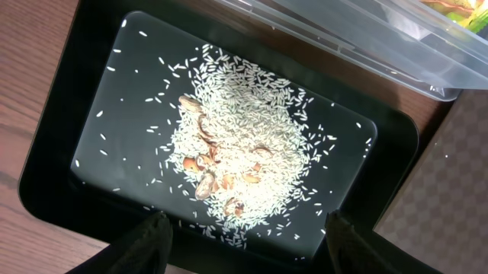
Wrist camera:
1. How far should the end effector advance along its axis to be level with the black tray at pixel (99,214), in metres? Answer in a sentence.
To be level with the black tray at pixel (99,214), the gripper must still advance 0.091 m.
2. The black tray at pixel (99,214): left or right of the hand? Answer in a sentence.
Relative to my fingers, the black tray at pixel (99,214) is on my left.
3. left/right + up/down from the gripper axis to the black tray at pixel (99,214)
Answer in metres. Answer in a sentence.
To center the black tray at pixel (99,214) on the tool axis, the gripper moves 0.127 m to the left and 0.082 m down.
